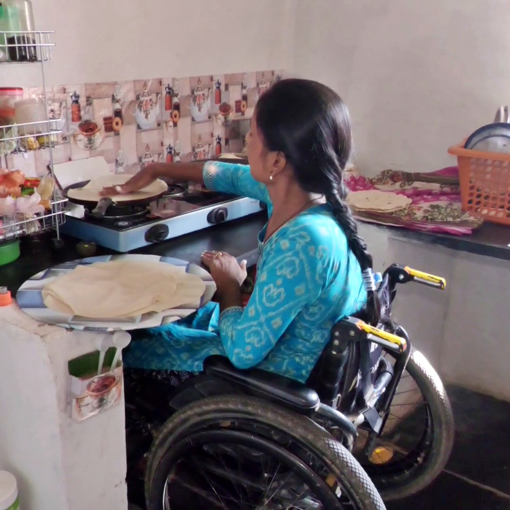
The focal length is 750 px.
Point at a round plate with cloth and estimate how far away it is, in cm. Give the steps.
Location: (100, 298)
Endpoints: (17, 298), (215, 287)
Span in the image = √((215 - 17)² + (298 - 287)²) = 198 px
Real span ≈ 39.1 cm
Distance = focal length · real span / span in the image = 750 · 39.1 / 198 = 148.1 cm
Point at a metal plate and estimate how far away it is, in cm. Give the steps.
Location: (108, 325)
Endpoints: (17, 301), (213, 292)
Span in the image = √((213 - 17)² + (301 - 292)²) = 196 px
Real span ≈ 37.6 cm
Distance = focal length · real span / span in the image = 750 · 37.6 / 196 = 143.9 cm
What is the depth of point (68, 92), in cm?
204.5
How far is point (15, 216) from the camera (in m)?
1.70
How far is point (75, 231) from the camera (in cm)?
190.3
